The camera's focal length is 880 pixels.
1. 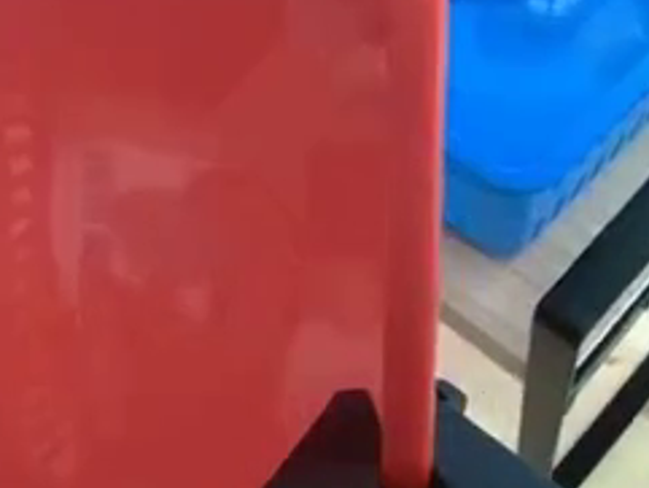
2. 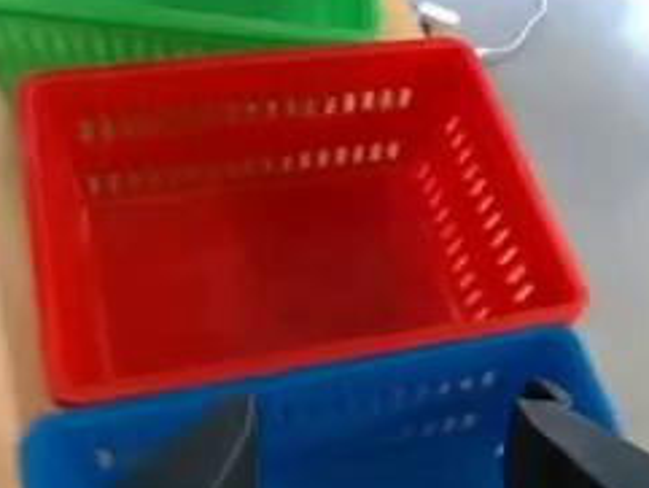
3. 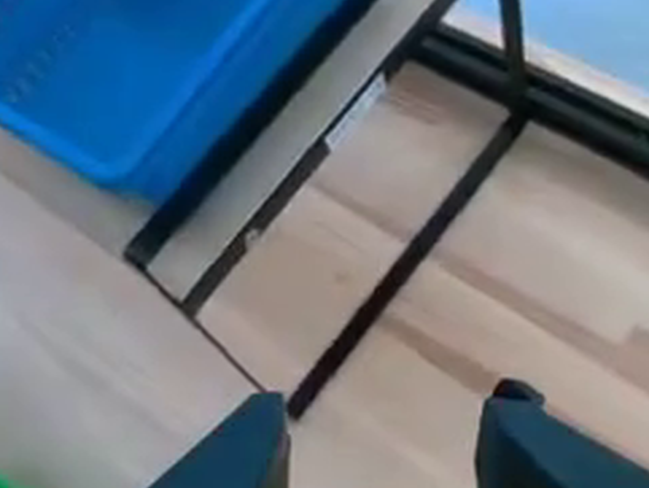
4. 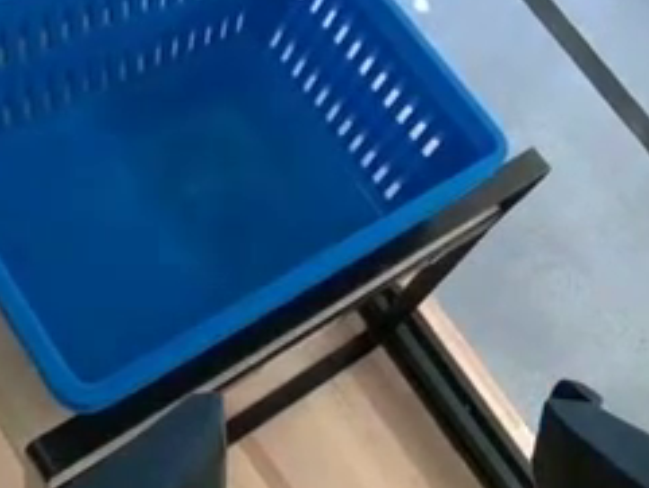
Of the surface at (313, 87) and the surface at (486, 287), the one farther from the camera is the surface at (486, 287).
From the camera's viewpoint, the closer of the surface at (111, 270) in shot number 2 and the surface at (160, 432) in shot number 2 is the surface at (160, 432) in shot number 2.
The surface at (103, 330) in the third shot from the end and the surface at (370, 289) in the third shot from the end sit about 10 cm from each other.
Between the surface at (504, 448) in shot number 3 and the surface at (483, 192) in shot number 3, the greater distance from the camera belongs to the surface at (483, 192) in shot number 3.
